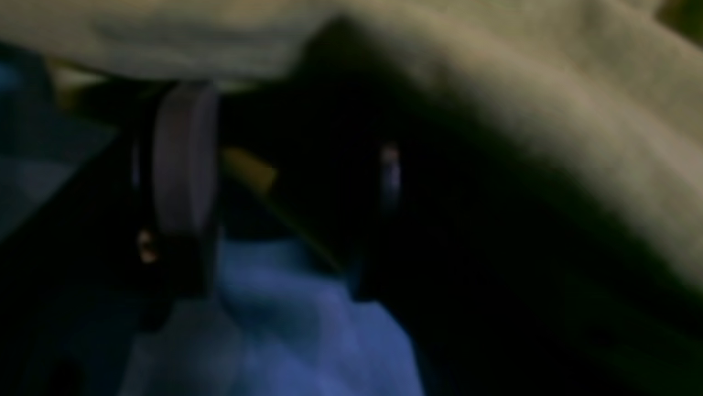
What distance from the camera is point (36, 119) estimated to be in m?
0.104

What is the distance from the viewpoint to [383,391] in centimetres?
13.7

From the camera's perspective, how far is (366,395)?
0.450ft

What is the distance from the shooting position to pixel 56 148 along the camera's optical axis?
0.106 metres

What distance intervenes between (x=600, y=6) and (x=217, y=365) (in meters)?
0.119

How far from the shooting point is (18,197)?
0.105 metres

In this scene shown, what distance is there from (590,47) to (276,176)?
73 millimetres

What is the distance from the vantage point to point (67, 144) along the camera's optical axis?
106 mm

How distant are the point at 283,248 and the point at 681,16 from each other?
0.109m

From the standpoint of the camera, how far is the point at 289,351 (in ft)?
0.418

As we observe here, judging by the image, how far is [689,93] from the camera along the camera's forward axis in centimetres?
12.1

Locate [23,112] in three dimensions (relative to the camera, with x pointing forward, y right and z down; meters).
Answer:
(0.104, -0.075, -0.019)

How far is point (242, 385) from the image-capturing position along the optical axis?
5.10 inches

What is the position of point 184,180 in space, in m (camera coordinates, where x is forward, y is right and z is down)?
(0.080, -0.028, -0.003)

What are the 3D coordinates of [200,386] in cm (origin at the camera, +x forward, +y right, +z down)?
(12.5, -3.8, 4.6)
